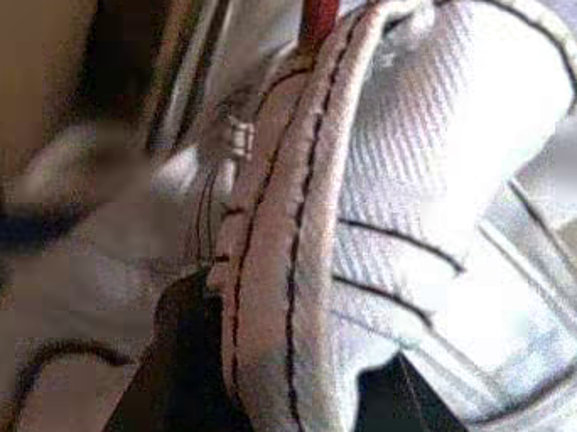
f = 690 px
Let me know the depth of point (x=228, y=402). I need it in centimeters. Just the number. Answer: 6.6
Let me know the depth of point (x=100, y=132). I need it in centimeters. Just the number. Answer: 86.3
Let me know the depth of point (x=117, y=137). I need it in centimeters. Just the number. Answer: 86.2
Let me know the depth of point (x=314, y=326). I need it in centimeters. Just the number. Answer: 6.2
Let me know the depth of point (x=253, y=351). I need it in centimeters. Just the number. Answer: 6.3
